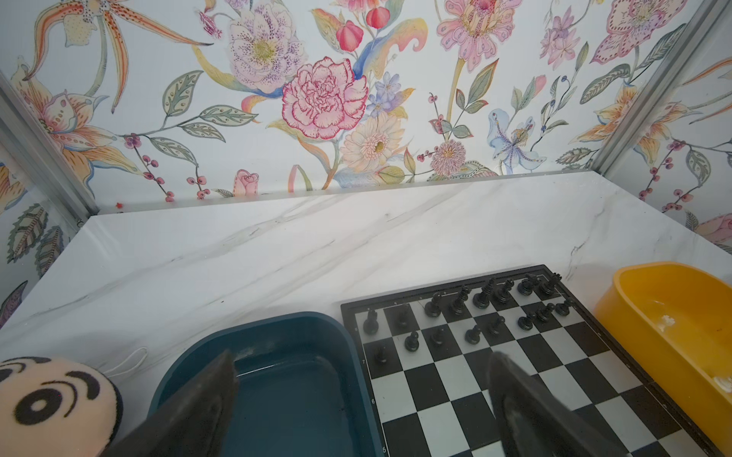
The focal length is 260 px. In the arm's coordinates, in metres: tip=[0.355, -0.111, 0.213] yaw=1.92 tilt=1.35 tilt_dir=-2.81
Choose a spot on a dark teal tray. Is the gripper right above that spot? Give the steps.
Dark teal tray: pixel (303, 411)
Where the gripper would land: below the image
Gap right in the image ~ -0.042 m
Gap up in the image ~ 0.045 m
Image right, in the arm's axes = (cos(yaw), sin(yaw)) = (cos(1.92), sin(1.92)) = (-0.342, 0.940)
Image up, in the arm's axes = (-sin(yaw), cos(yaw)) = (-0.940, -0.342)
Move = gap right * image right + gap up * image up = -0.042 * (-0.342, 0.940) + 0.045 * (-0.940, -0.342) = (-0.028, -0.055) m
New position = tip + move = (0.355, -0.111) + (-0.028, -0.055) = (0.327, -0.166) m
Length of the move = sqrt((-0.028)**2 + (-0.055)**2) = 0.062 m
Lined up (within 0.02 m)? 0.062 >= 0.02, so no
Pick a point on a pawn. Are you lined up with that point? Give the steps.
Pawn: pixel (474, 334)
Where the gripper would land: below the image
Gap right in the image ~ 0.141 m
Gap up in the image ~ 0.108 m
Image right, in the arm's axes = (cos(yaw), sin(yaw)) = (cos(1.92), sin(1.92)) = (-0.342, 0.940)
Image up, in the arm's axes = (-sin(yaw), cos(yaw)) = (-0.940, -0.342)
Move = gap right * image right + gap up * image up = 0.141 * (-0.342, 0.940) + 0.108 * (-0.940, -0.342) = (-0.150, 0.096) m
New position = tip + move = (0.355, -0.111) + (-0.150, 0.096) = (0.205, -0.015) m
Length of the move = sqrt((-0.150)**2 + 0.096**2) = 0.178 m
Lined up (within 0.02 m)? 0.178 >= 0.02, so no
